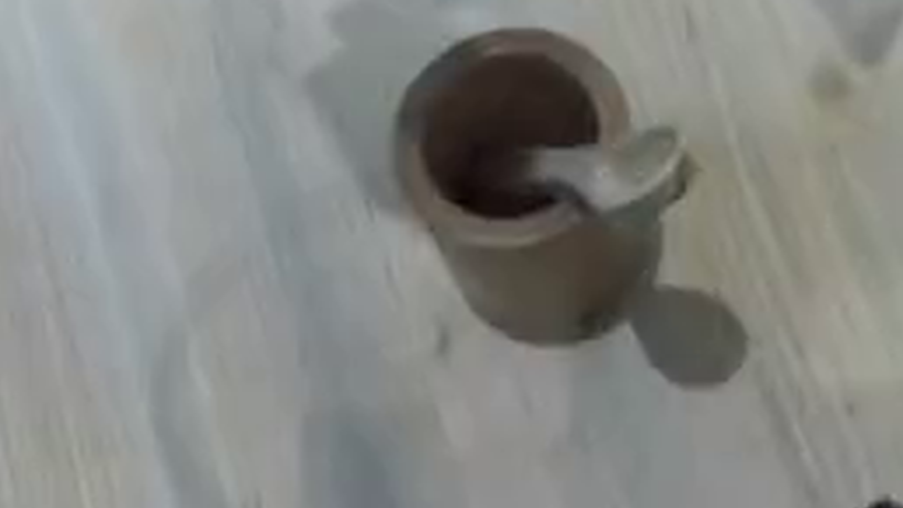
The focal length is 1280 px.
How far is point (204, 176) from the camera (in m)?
0.380
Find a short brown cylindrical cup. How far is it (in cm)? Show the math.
Location: (551, 264)
Edges: (486, 37), (565, 342)
Apparent size = √((565 − 486)² + (342 − 37)²) = 315 px
Physical size ≈ 8.2 cm
Distance = focal length × physical size / apparent size = 1280 × 8.2 / 315 = 33.3 cm
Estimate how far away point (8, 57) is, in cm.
40.1
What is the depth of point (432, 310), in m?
0.359
